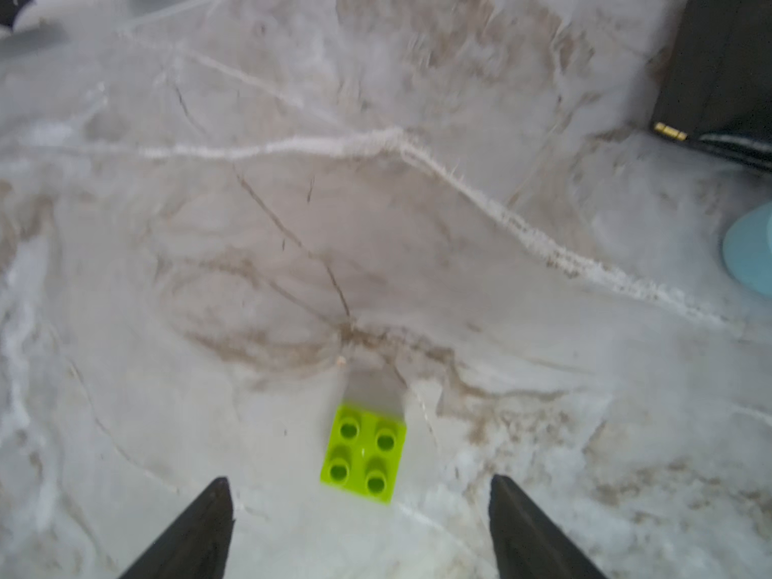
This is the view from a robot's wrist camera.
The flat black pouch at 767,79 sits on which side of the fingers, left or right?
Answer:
Right.
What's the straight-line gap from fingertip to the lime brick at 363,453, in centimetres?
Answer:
About 5.1 cm.
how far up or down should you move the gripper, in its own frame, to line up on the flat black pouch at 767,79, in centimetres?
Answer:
Up: 10.3 cm.
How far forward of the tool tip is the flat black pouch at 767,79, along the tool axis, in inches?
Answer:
About 4.6 in.
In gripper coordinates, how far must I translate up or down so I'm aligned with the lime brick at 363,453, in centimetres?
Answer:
Down: 3.1 cm.
